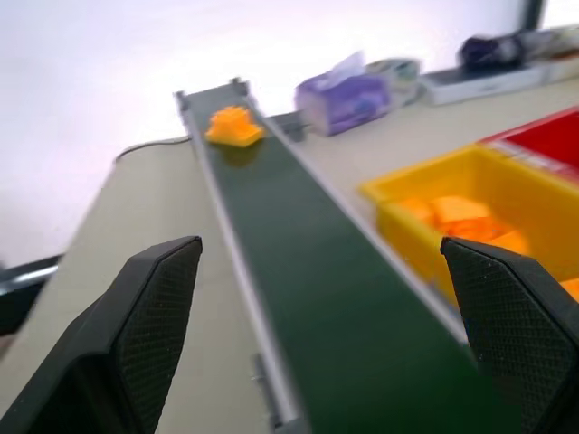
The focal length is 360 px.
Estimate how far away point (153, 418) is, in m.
0.069
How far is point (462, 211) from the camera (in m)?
0.256
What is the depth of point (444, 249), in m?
0.104
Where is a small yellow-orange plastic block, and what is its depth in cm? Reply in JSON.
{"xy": [233, 125], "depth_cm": 39.5}
